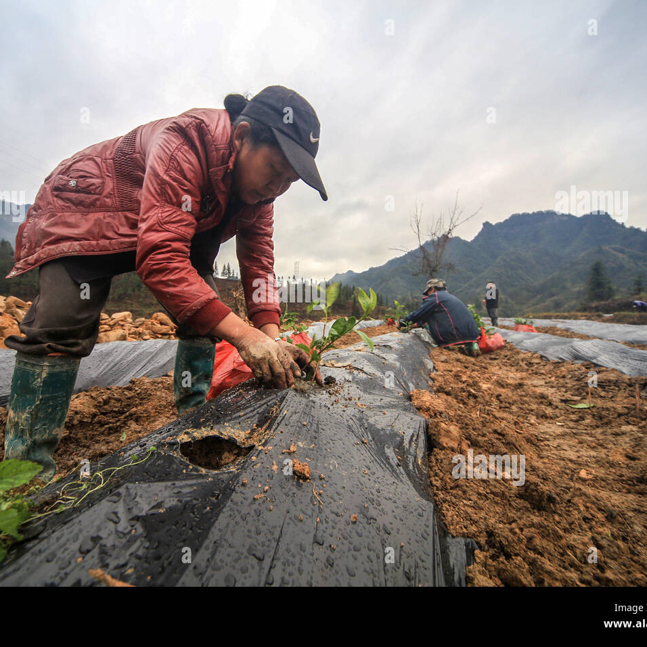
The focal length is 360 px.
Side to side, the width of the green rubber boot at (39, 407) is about 0.122 meters.
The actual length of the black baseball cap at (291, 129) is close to 0.275 meters.
